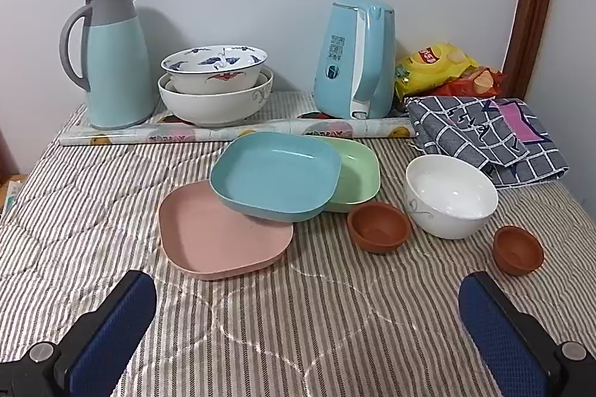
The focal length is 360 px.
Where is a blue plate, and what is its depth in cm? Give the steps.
Pixel: (277, 177)
Edges: (211, 169), (337, 183)
Apparent span = sqrt((337 - 211)^2 + (183 - 169)^2) = 127 px
True span ≈ 14.5 cm
Depth = focal length * true span / apparent span = 360 * 14.5 / 127 = 41.1 cm
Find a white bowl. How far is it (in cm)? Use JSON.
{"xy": [450, 198], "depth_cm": 44.8}
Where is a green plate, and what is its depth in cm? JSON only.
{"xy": [359, 184], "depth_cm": 48.7}
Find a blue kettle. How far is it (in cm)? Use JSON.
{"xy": [115, 84], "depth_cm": 52.1}
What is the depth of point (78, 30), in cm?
56.1
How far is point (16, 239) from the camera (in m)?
0.349
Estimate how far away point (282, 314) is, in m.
0.325
